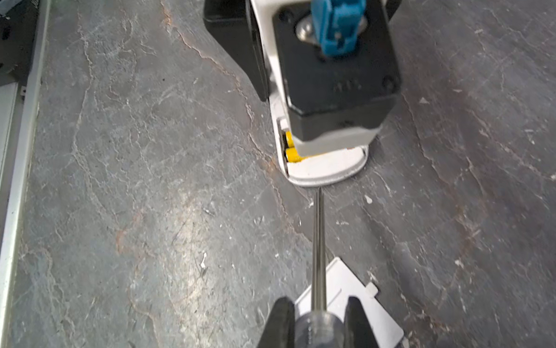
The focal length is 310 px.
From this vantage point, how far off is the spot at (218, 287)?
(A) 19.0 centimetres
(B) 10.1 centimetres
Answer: A
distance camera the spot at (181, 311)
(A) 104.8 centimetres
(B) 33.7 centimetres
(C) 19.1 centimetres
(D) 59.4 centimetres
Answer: C
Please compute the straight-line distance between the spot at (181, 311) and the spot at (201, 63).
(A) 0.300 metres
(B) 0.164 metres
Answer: B
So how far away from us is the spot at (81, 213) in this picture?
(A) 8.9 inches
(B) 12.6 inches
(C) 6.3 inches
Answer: A
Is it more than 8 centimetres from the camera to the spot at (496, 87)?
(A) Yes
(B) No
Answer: A
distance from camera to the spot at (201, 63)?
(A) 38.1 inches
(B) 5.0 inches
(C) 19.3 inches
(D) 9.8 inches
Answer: D
